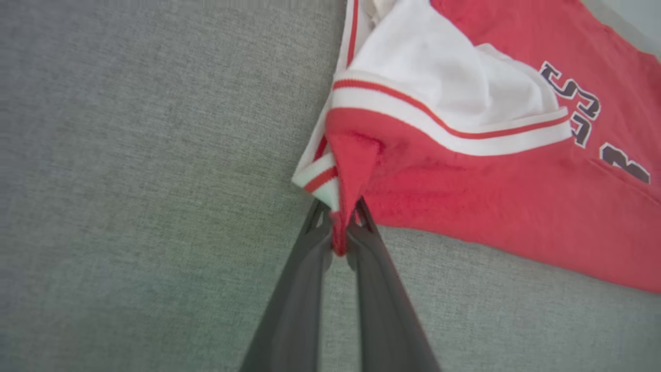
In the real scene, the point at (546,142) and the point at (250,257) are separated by 17cm, point to point.
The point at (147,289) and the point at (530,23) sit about 29cm from each other.
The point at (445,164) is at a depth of 12cm.
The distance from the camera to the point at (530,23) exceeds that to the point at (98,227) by 8cm.
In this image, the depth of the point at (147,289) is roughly 10cm.
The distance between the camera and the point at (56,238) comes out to 9cm.
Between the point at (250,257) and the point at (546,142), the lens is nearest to the point at (250,257).
